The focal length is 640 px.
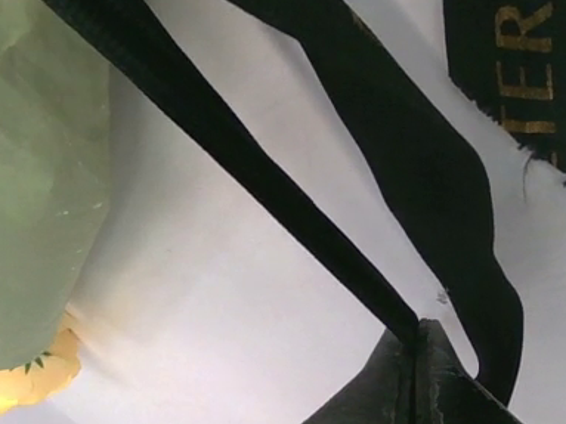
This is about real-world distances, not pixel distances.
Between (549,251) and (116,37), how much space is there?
0.09 meters

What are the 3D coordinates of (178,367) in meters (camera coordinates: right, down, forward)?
(-0.048, 0.074, 0.312)

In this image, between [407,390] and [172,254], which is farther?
[172,254]

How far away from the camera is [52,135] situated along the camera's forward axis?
0.17 m

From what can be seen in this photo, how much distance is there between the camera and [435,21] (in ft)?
0.35

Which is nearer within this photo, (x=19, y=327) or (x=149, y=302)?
(x=19, y=327)

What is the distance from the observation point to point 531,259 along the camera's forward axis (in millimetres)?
130

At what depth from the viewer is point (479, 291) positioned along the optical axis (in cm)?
14.2

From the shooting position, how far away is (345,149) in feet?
0.46

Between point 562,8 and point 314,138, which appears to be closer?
point 562,8

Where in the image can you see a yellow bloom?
(0, 377)

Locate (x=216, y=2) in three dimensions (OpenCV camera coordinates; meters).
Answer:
(-0.012, -0.042, 0.136)

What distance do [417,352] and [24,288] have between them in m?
0.14

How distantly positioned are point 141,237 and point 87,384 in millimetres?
235

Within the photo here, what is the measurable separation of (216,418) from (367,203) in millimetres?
228

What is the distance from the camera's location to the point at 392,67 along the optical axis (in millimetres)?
118

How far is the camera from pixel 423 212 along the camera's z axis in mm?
137

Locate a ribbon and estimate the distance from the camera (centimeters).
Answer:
(525, 30), 9.7 centimeters

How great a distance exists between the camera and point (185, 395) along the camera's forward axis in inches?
13.28
